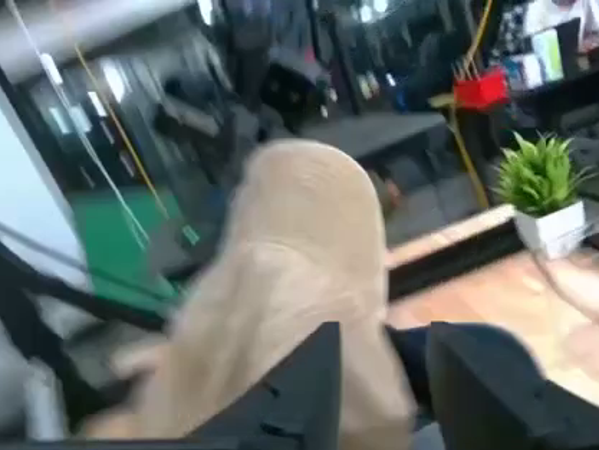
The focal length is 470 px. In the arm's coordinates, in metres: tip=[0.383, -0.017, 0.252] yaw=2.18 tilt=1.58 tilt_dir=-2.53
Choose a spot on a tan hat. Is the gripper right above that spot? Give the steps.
Tan hat: at (296, 273)
Where the gripper would land: below the picture
Offset right in the picture ≈ -0.055 m
Offset up in the picture ≈ 0.164 m
Picture right, in the arm's axes = (cos(yaw), sin(yaw)) = (cos(2.18), sin(2.18)) = (-0.572, 0.820)
Picture up, in the arm's axes = (-sin(yaw), cos(yaw)) = (-0.820, -0.572)
Move = offset right · picture right + offset up · picture up = -0.055 · (-0.572, 0.820) + 0.164 · (-0.820, -0.572) = (-0.103, -0.139) m
Goal = tip + move = (0.383, -0.017) + (-0.103, -0.139) = (0.280, -0.156) m
Length of the move = √((-0.103)² + (-0.139)²) = 0.173 m
Lined up (within 0.02 m)? 0.173 ≥ 0.02, so no
